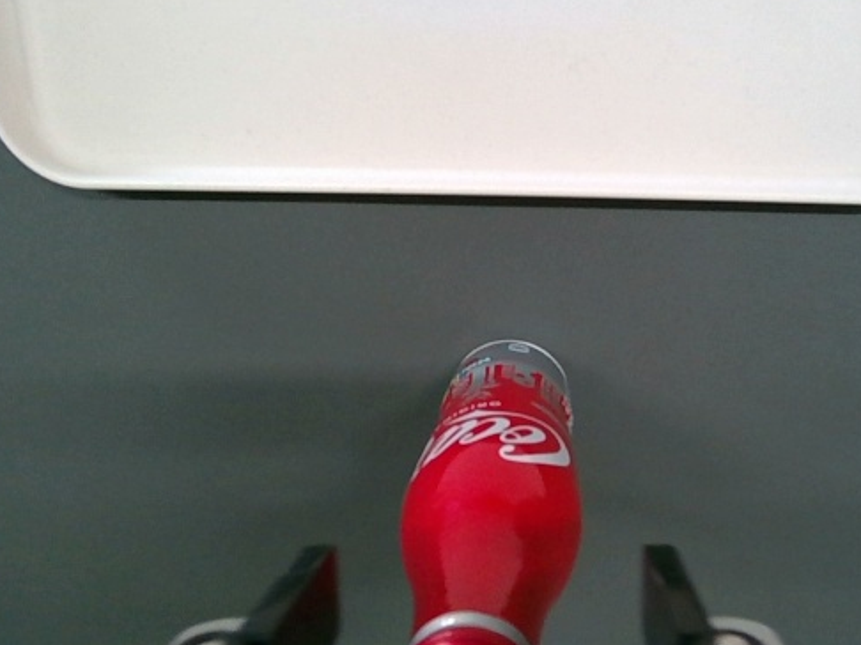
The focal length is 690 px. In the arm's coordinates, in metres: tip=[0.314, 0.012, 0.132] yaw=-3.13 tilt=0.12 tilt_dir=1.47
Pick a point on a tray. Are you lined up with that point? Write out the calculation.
Tray: at (482, 183)
Going straight down, the gripper lands at: (480, 570)
Offset right in the picture ≈ -0.007 m
Offset up in the picture ≈ 0.082 m
Picture right, in the arm's axes = (cos(yaw), sin(yaw)) = (cos(-3.13), sin(-3.13)) = (-1.000, -0.012)
Picture up, in the arm's axes = (-sin(yaw), cos(yaw)) = (0.012, -1.000)
Move = offset right · picture right + offset up · picture up = -0.007 · (-1.000, -0.012) + 0.082 · (0.012, -1.000) = (0.008, -0.082) m
New position = tip + move = (0.314, 0.012) + (0.008, -0.082) = (0.322, -0.070) m
Distance to move = √(0.008² + (-0.082)²) = 0.082 m
Lined up (within 0.02 m)? 0.082 ≥ 0.02, so no
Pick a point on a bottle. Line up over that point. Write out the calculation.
Bottle: at (489, 575)
Going straight down, the gripper lands at: (480, 570)
Offset right in the picture ≈ 0.002 m
Offset up in the picture ≈ 0.005 m
Picture right, in the arm's axes = (cos(yaw), sin(yaw)) = (cos(-3.13), sin(-3.13)) = (-1.000, -0.012)
Picture up, in the arm's axes = (-sin(yaw), cos(yaw)) = (0.012, -1.000)
Move = offset right · picture right + offset up · picture up = 0.002 · (-1.000, -0.012) + 0.005 · (0.012, -1.000) = (-0.002, -0.005) m
New position = tip + move = (0.314, 0.012) + (-0.002, -0.005) = (0.312, 0.007) m
Distance to move = √((-0.002)² + (-0.005)²) = 0.005 m
Lined up before moving (within 0.02 m)? 0.005 < 0.02, so yes
